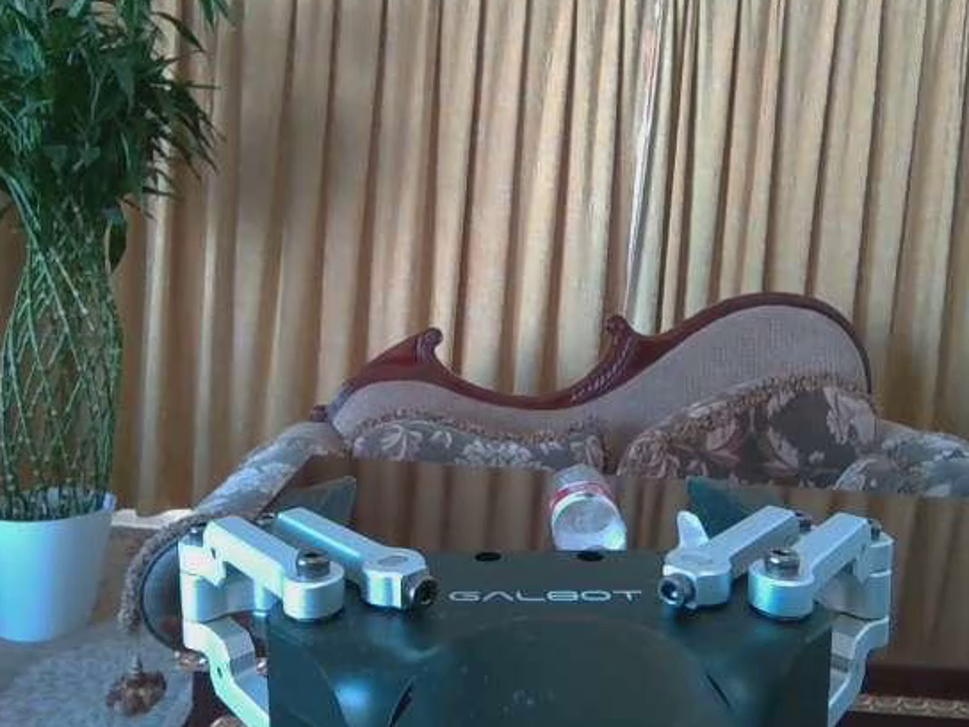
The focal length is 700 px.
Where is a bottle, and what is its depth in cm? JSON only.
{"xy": [585, 514], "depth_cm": 66.2}
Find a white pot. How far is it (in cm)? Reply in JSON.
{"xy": [43, 563], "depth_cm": 187.5}
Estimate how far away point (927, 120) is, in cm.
268.7
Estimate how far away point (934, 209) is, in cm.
269.9
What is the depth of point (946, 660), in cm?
52.8
